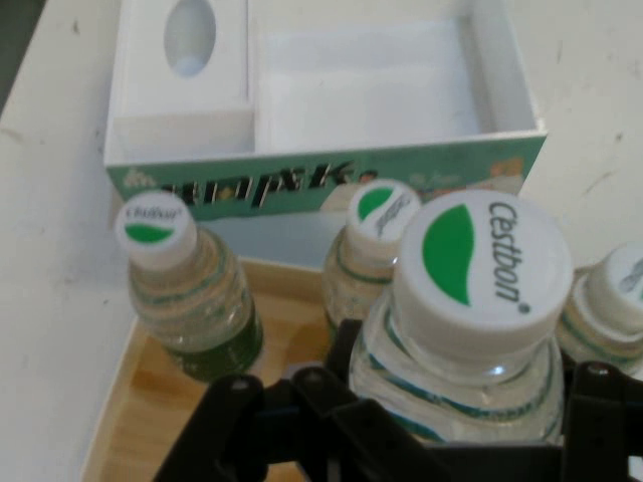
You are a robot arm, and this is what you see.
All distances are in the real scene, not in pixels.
What's the straight distance from the spot at (x=105, y=441) over to the spot at (x=576, y=124)? 43.5 cm.
Which of the spot at (x=217, y=132) or the spot at (x=390, y=429) is the shorter distance from the camera? The spot at (x=390, y=429).
Would you say the spot at (x=56, y=181) is behind the spot at (x=105, y=441), depth-wise, from the camera's view? Return a boolean. True
What's the range from the camera to the spot at (x=303, y=208)? 47.9 cm.
Tell which is farther away: the spot at (x=576, y=124) or the spot at (x=390, y=205). The spot at (x=576, y=124).
How much distance lies between the spot at (x=303, y=208) and the spot at (x=56, y=181), point to point? 20.7 cm.
